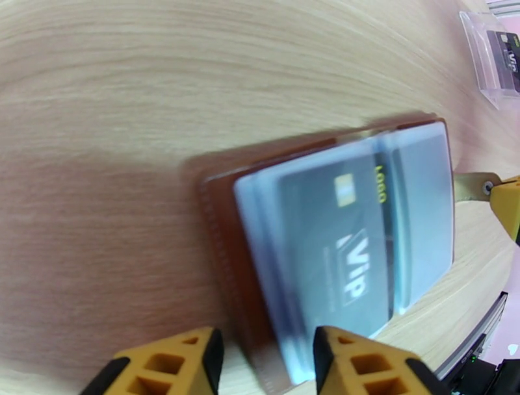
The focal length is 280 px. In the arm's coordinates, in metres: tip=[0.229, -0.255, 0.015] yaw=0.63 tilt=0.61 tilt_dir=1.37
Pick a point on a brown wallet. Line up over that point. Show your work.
Brown wallet: at (221, 214)
Spot straight below the gripper: (266, 335)
Gap right in the image ≈ -0.014 m
Gap up in the image ≈ 0.045 m
Image right, in the arm's axes = (cos(yaw), sin(yaw)) = (cos(0.63), sin(0.63)) = (0.808, 0.589)
Image up, in the arm's axes = (-sin(yaw), cos(yaw)) = (-0.589, 0.808)
Move = gap right × image right + gap up × image up = -0.014 × (0.808, 0.589) + 0.045 × (-0.589, 0.808) = (-0.038, 0.028) m
New position = tip + move = (0.229, -0.255) + (-0.038, 0.028) = (0.191, -0.227) m
Distance to move = √((-0.038)² + 0.028²) = 0.047 m
Lined up to begin with (within 0.02 m)? 0.047 ≥ 0.02, so no
